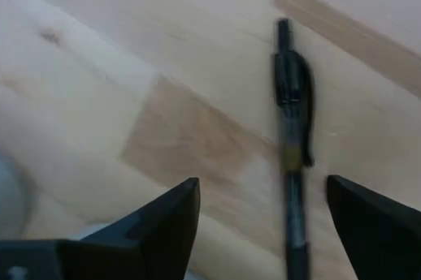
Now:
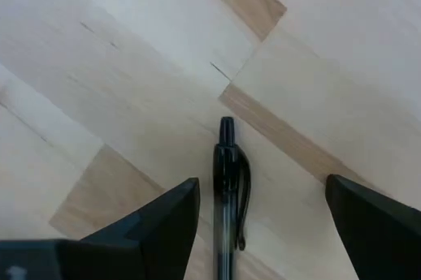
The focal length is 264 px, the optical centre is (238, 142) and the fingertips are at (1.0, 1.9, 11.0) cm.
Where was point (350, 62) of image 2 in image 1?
out of view
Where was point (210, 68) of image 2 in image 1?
out of view
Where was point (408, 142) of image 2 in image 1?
out of view
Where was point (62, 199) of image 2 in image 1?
[126, 134]
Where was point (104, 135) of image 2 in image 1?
[158, 65]
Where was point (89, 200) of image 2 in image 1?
[152, 132]
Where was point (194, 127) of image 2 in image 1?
[248, 40]
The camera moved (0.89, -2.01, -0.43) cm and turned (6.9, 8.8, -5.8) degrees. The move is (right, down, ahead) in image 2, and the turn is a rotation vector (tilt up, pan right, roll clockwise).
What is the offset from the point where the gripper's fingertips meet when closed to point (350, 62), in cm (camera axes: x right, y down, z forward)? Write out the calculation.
Match in image 1: out of view, so can't triangulate
Depth by eye ≈ 9.9 cm
Right of the camera = (x - centre x) × depth / focal length = (350 - 238) × 9.9 / 264 = 4.2 cm
Down from the camera = (y - centre y) × depth / focal length = (62 - 142) × 9.9 / 264 = -3.0 cm
Offset = (right, down, depth) - fingertips = (4.2, -3.0, 9.9) - (1.0, 1.9, 11.0) = (3.2, -4.9, -1.1) cm
Would the fingertips close on that exact spot? no
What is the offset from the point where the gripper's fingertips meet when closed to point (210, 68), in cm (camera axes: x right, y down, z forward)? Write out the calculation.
Match in image 1: out of view, so can't triangulate
Depth by eye ≈ 10.1 cm
Right of the camera = (x - centre x) × depth / focal length = (210 - 238) × 10.1 / 264 = -1.1 cm
Down from the camera = (y - centre y) × depth / focal length = (68 - 142) × 10.1 / 264 = -2.8 cm
Offset = (right, down, depth) - fingertips = (-1.1, -2.8, 10.1) - (1.0, 1.9, 11.0) = (-2.1, -4.7, -0.9) cm
Would the fingertips close on that exact spot? no
